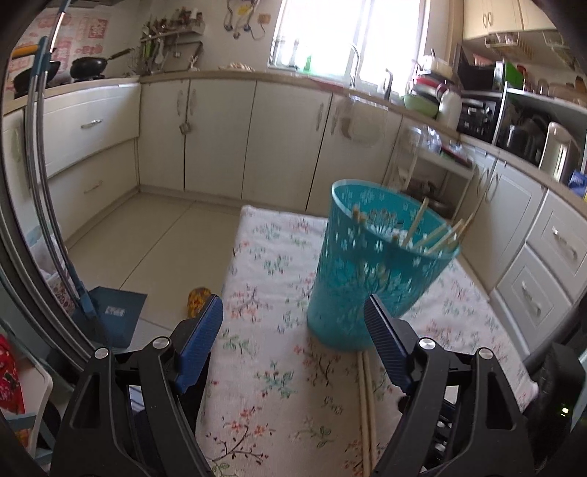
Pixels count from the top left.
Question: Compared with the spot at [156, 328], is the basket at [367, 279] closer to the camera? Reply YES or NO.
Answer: YES.

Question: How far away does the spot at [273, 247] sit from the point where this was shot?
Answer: 360 mm.

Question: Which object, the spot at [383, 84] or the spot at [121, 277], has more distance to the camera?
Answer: The spot at [383, 84].

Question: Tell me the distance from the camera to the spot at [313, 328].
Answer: 245 mm.

